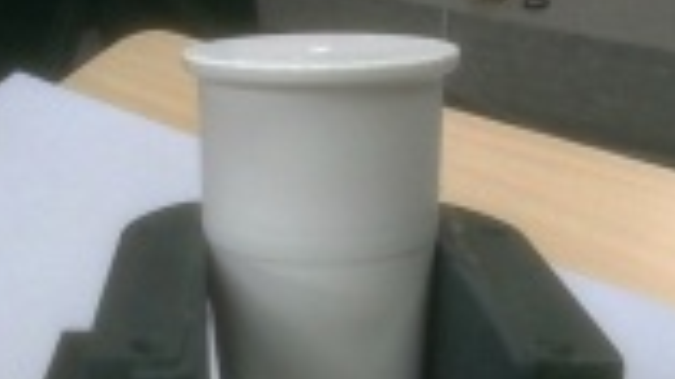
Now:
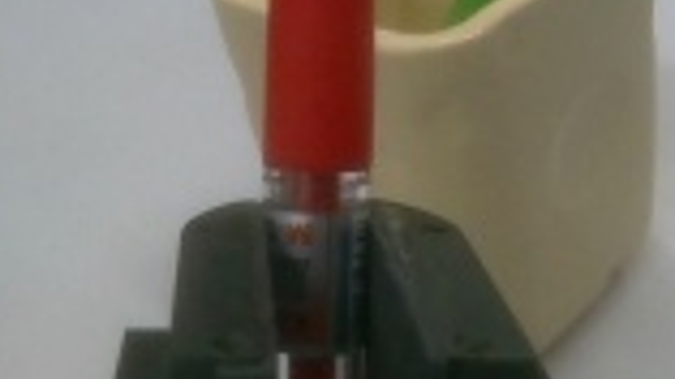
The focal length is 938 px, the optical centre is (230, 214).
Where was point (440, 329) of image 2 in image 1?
on the gripper
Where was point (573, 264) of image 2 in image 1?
out of view
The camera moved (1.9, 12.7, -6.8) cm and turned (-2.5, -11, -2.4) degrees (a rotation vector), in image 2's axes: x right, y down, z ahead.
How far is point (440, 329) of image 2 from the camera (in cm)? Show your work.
Same point in image 1: it moves with the camera, so can't triangulate
Estimated depth ≈ 7.5 cm
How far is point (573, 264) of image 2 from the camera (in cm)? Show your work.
Same point in image 1: out of view, so can't triangulate
Estimated depth ≈ 24.2 cm
